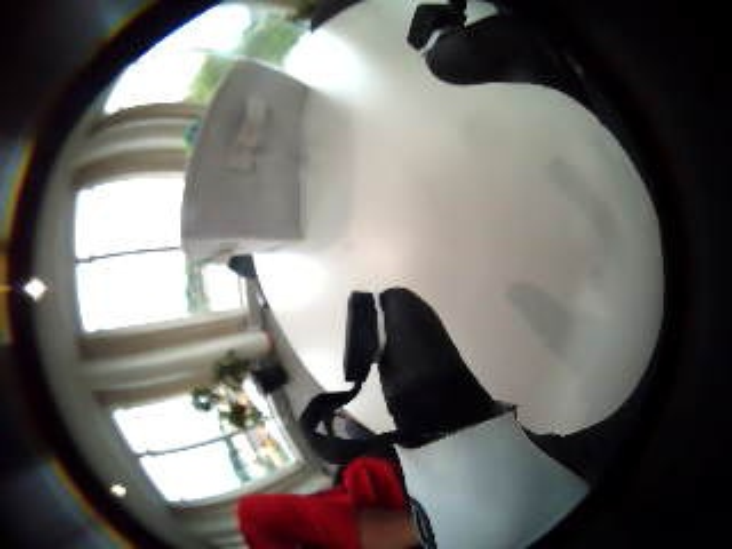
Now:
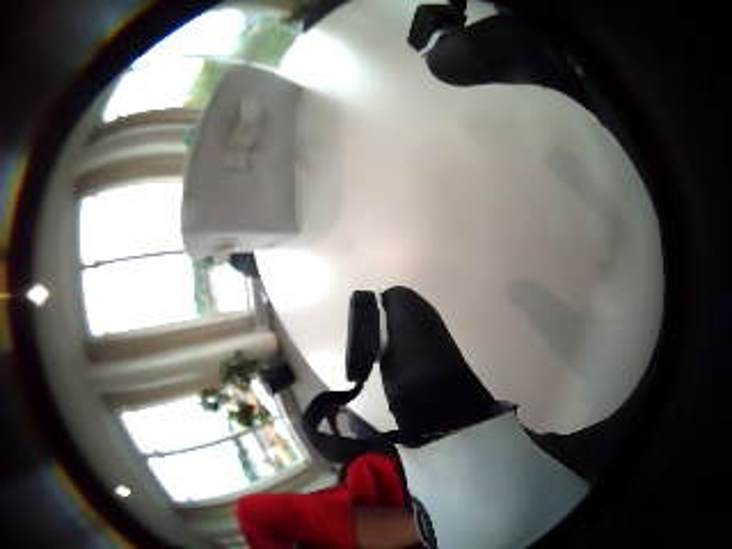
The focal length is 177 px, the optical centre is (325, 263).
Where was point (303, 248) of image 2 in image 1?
[302, 249]
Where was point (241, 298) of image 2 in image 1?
[234, 297]
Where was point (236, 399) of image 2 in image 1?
[228, 399]
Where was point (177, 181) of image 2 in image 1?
[177, 177]
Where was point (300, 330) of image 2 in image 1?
[299, 334]
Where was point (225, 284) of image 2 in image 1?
[219, 283]
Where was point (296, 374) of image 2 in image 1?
[289, 374]
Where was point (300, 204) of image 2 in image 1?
[303, 208]
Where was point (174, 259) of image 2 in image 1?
[169, 256]
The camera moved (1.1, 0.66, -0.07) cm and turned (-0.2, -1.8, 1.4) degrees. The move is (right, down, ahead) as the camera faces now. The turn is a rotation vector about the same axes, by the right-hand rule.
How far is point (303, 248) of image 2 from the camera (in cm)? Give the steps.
Match in image 1: (302, 249)
Lens distortion: small
Without the rotation = (302, 249) rotated by (0.2, 1.8, -1.4) degrees = (307, 249)
Disparity in x = 307 - 303 = 4 px, too small to triangulate
Estimated depth ≈ 28.4 cm
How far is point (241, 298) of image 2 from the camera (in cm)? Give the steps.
Match in image 1: (234, 297)
Lens distortion: too large to triangulate
Estimated depth ≈ 263.1 cm
